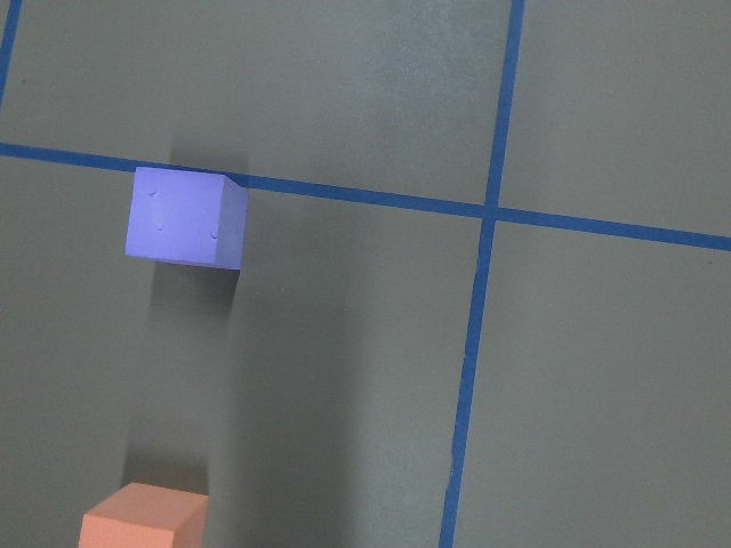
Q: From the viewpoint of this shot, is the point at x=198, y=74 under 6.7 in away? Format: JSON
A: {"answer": false}
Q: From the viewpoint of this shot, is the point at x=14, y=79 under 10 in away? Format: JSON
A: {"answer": false}
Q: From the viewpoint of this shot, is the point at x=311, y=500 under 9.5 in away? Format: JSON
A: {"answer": false}
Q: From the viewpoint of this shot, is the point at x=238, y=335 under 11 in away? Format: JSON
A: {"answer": false}
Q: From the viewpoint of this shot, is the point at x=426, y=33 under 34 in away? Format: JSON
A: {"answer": true}
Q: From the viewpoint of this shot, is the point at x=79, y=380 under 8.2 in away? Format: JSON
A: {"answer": false}
